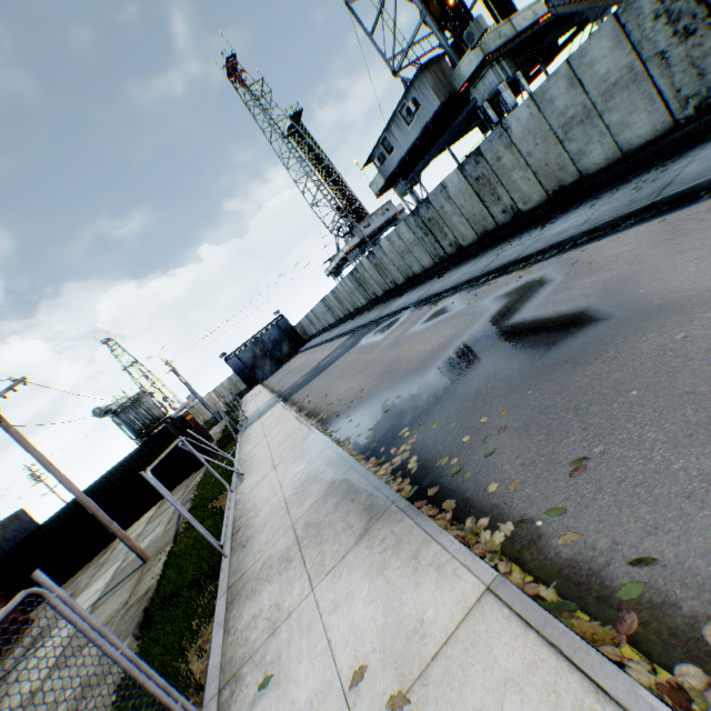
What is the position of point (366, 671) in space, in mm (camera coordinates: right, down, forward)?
(84, 2504, 2816)

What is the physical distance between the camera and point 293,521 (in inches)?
235

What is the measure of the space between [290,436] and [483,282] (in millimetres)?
8026

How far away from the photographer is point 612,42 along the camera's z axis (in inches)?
322

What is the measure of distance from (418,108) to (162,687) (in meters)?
21.2

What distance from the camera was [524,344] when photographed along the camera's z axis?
19.9ft

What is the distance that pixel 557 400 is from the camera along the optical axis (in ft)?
14.1

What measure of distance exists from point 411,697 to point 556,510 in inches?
71.3

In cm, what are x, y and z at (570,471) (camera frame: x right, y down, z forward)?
(201, 109, 333)

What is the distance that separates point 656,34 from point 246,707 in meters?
13.3

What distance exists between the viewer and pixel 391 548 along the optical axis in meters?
3.80

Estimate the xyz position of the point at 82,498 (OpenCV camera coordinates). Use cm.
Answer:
(-765, 400, 997)

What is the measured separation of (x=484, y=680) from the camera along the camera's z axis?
2.22 m

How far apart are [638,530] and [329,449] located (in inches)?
231

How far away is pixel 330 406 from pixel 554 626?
9.92m

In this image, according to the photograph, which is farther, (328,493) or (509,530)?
(328,493)

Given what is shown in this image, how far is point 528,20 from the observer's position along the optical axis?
1573cm

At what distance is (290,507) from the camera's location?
6.56m

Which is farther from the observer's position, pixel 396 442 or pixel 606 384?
pixel 396 442

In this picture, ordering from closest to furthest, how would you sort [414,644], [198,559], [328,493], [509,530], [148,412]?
[414,644]
[509,530]
[328,493]
[198,559]
[148,412]

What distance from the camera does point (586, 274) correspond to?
22.2ft

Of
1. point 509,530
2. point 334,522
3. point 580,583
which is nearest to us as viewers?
point 580,583
